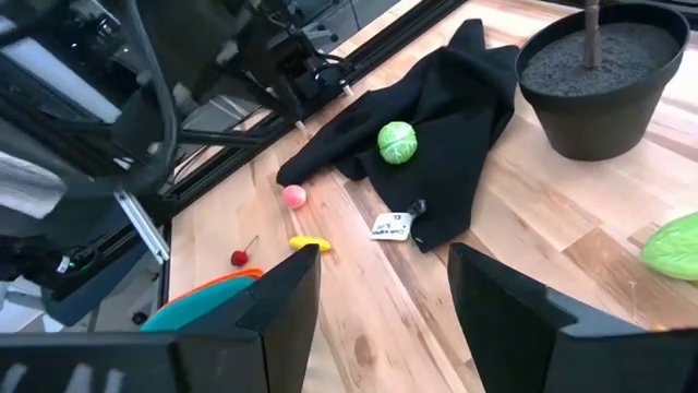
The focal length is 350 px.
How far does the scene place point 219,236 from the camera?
0.568 m

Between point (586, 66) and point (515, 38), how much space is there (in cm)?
24.0

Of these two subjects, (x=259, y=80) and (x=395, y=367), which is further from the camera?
(x=395, y=367)

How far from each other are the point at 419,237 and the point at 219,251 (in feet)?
1.070

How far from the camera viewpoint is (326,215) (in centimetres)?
47.6

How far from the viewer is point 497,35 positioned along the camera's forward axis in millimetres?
537

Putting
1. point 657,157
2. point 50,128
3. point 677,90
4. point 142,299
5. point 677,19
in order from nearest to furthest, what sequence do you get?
point 677,19 → point 657,157 → point 677,90 → point 50,128 → point 142,299

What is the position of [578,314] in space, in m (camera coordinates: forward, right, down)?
(0.062, 0.039, 0.021)

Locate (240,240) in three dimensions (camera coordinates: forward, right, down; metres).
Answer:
(0.535, -0.174, 0.066)

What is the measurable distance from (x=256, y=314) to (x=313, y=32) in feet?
12.600

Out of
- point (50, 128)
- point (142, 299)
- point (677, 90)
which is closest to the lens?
point (677, 90)

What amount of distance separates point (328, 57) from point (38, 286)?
70.3 cm

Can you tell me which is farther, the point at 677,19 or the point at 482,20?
the point at 482,20

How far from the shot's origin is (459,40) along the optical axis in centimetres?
53.8

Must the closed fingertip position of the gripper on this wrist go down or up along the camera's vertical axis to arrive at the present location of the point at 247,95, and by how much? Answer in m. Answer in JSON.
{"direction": "up", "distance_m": 0.100}

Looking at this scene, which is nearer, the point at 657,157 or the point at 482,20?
the point at 657,157

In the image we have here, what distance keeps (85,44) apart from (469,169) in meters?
3.863

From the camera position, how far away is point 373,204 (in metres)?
0.448

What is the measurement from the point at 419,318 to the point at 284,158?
15.16 inches

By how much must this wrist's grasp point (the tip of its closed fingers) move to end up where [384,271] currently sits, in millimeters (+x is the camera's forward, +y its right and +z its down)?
(271, 21, 61)

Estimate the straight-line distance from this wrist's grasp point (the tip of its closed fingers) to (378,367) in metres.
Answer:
0.251

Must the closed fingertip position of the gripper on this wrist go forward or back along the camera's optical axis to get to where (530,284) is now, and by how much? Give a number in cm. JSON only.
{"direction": "back", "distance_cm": 3.4}

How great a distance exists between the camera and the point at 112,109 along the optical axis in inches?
124.15

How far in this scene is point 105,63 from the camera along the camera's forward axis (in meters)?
3.184

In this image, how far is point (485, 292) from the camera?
0.265ft

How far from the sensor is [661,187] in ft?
0.978

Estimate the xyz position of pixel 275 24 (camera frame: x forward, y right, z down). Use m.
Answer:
(0.527, -0.120, -0.259)
